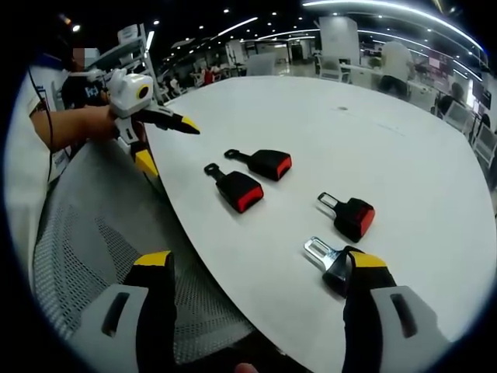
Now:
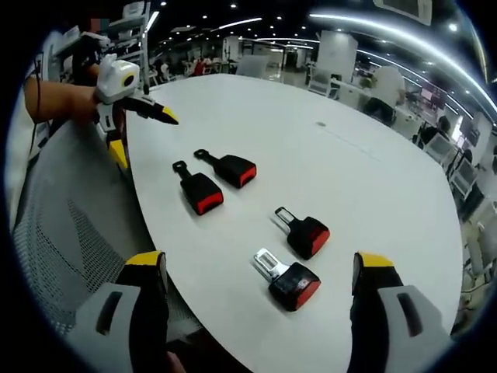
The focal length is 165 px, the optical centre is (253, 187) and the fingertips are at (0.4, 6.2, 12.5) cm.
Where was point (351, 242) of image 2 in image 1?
[395, 218]
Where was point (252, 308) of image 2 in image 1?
[305, 302]
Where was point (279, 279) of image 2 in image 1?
[332, 266]
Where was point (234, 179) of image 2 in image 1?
[270, 172]
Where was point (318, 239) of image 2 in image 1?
[364, 220]
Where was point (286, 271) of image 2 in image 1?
[338, 257]
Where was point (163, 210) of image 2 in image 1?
[201, 213]
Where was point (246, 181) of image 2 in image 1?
[283, 172]
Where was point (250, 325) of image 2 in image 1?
[306, 319]
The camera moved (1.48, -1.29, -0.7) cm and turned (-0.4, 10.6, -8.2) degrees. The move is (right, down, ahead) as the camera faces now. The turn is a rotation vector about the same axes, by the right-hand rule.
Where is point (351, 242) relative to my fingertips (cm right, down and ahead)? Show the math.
Same point in image 1: (395, 218)
Lens distortion: too large to triangulate
Depth ≈ 23.0 cm
Right of the camera ≈ 16.5 cm
Down from the camera ≈ 9.3 cm
From the fingertips = (right, down, depth) − fingertips = (16.5, 9.3, 23.0) − (0.4, 6.2, 12.5) = (16.1, 3.1, 10.5) cm
Is that point where the fingertips would close? no
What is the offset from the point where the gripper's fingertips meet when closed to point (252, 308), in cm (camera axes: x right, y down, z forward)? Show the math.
Same point in image 1: (305, 302)
Lens distortion: too large to triangulate
Depth ≈ 15.8 cm
Right of the camera ≈ 0.0 cm
Down from the camera ≈ 14.5 cm
From the fingertips = (right, down, depth) − fingertips = (0.0, 14.5, 15.8) − (0.4, 6.2, 12.5) = (-0.4, 8.3, 3.3) cm
Is that point where the fingertips would close? no
